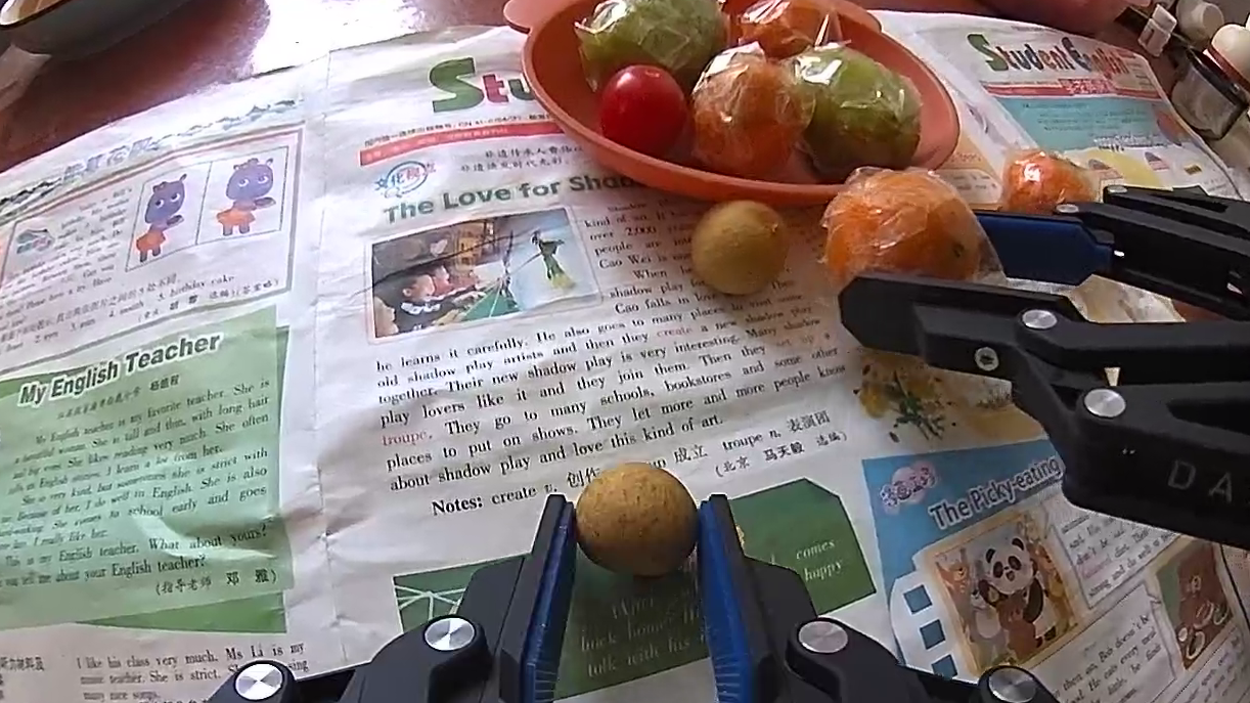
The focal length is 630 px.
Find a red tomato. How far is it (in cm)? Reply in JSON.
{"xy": [641, 104], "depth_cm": 17.8}
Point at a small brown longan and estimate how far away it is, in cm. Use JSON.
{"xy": [635, 511], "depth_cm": 11.5}
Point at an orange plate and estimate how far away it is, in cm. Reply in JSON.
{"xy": [544, 12], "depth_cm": 20.4}
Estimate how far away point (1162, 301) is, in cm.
20.3
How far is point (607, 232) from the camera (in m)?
0.18
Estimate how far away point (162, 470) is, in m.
0.13
